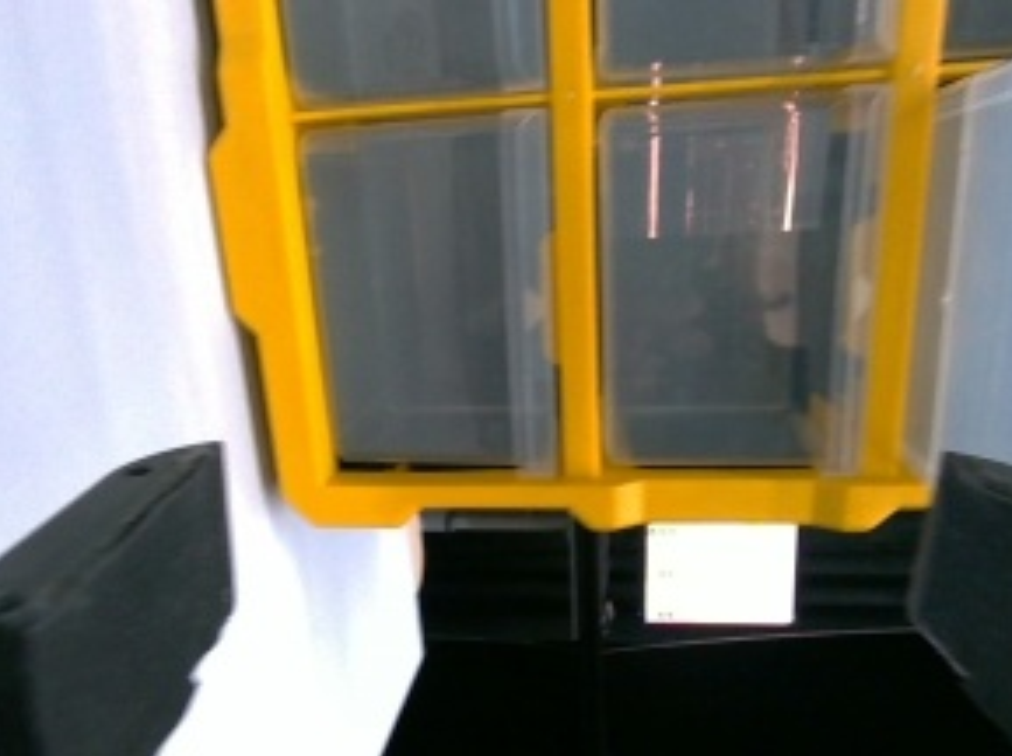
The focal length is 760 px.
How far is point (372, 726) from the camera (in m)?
0.384
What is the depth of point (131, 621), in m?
0.071
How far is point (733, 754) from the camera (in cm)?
123.0
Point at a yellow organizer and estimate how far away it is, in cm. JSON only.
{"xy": [618, 495], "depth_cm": 25.0}
